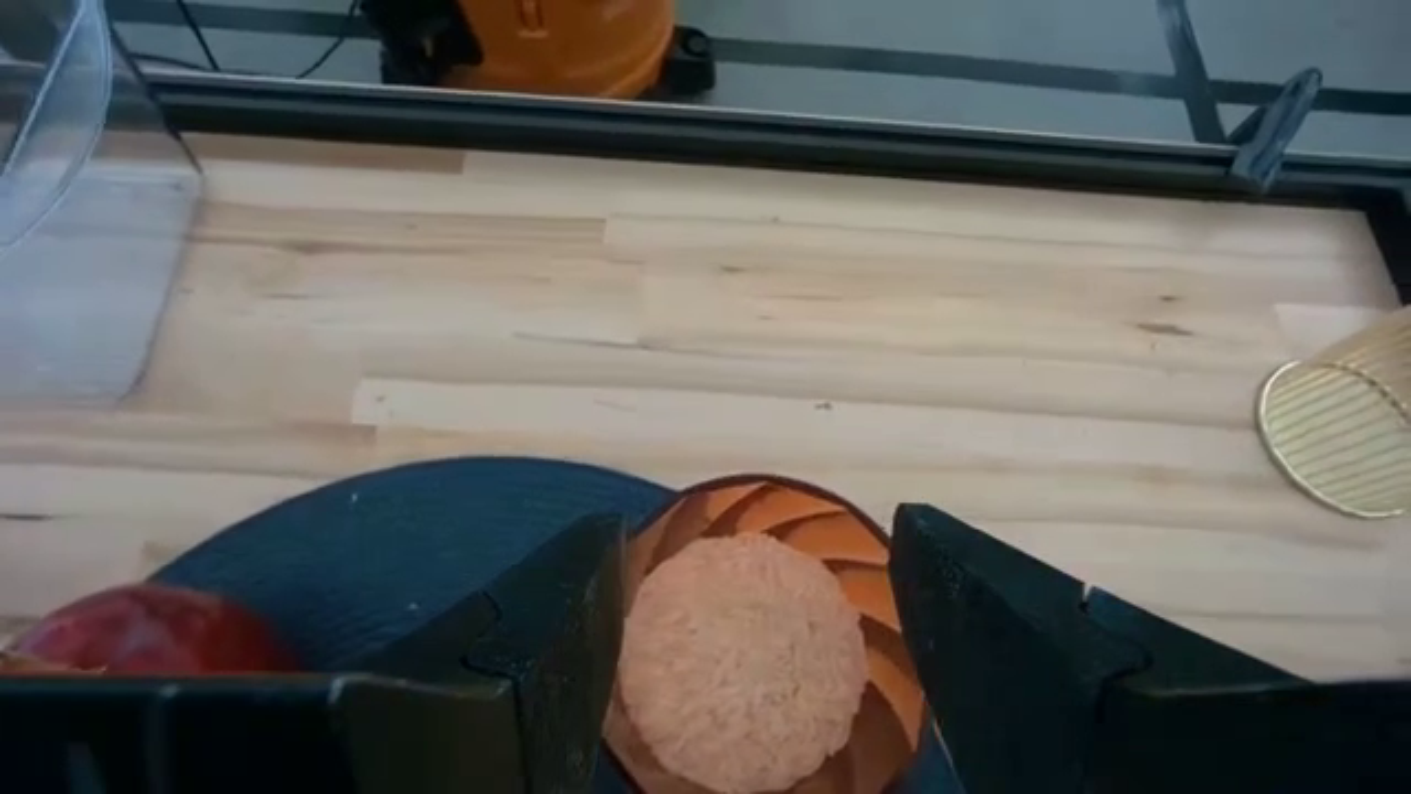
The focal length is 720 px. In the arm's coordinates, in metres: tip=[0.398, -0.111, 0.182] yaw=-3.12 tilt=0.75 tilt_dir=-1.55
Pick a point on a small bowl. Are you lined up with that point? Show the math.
Small bowl: pixel (737, 506)
Spot straight below the gripper: (734, 610)
Offset right in the picture ≈ 0.001 m
Offset up in the picture ≈ 0.026 m
Picture right, in the arm's axes = (cos(yaw), sin(yaw)) = (cos(-3.12), sin(-3.12)) = (-1.000, -0.022)
Picture up, in the arm's axes = (-sin(yaw), cos(yaw)) = (0.022, -1.000)
Move = offset right × picture right + offset up × picture up = 0.001 × (-1.000, -0.022) + 0.026 × (0.022, -1.000) = (0.000, -0.026) m
Target = tip + move = (0.398, -0.111) + (0.000, -0.026) = (0.398, -0.137) m
Distance to move = √(0.000² + (-0.026)²) = 0.026 m
Lined up (within 0.02 m)? 0.026 ≥ 0.02, so no
